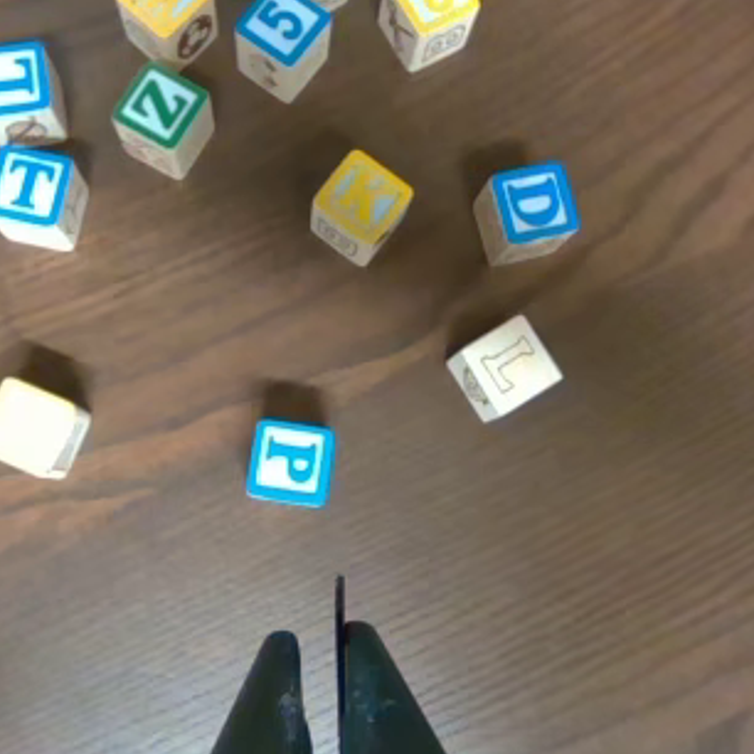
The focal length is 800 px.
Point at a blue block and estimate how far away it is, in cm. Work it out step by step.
Location: (296, 447)
Edges: (251, 456), (331, 470)
Span in the image = sqrt((331 - 251)**2 + (470 - 456)**2) = 81 px
Actual span ~ 3.1 cm
Depth = focal length * actual span / span in the image = 800 * 3.1 / 81 = 30.6 cm
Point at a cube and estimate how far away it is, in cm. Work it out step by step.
Location: (363, 200)
Edges: (325, 182), (391, 231)
Span in the image = sqrt((391 - 325)**2 + (231 - 182)**2) = 82 px
Actual span ~ 3.3 cm
Depth = focal length * actual span / span in the image = 800 * 3.3 / 82 = 32.2 cm
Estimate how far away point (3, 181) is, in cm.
31.8
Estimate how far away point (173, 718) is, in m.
0.322
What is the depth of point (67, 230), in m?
0.331
